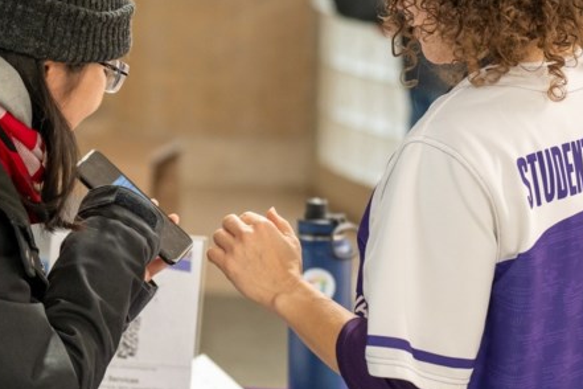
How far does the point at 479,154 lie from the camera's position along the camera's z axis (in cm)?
158

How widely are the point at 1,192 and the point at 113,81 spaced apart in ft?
0.95

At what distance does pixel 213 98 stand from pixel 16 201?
23.2 ft

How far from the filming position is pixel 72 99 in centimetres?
175

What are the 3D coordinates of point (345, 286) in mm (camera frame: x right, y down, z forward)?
(89, 150, 2501)

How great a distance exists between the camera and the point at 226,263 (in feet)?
6.08

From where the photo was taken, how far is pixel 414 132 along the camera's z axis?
64.4 inches

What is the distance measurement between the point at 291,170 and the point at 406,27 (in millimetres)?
6903

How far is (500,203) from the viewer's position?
5.16 ft

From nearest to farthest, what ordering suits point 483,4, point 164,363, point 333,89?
point 483,4 → point 164,363 → point 333,89

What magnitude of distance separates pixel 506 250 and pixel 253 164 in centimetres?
705

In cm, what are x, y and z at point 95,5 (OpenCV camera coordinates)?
(-22, -21, 169)

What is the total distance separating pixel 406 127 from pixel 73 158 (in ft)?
16.8

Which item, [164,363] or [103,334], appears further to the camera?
[164,363]

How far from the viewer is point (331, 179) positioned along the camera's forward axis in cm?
795

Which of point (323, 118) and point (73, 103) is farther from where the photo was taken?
point (323, 118)

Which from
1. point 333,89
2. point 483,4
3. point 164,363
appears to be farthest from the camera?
point 333,89

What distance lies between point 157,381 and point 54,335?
0.63 metres

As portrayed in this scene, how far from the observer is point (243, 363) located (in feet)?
16.6

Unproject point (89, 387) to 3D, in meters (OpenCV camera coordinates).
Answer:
(-0.22, 0.21, 1.65)

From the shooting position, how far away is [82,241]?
5.68 ft

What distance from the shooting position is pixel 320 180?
814 centimetres
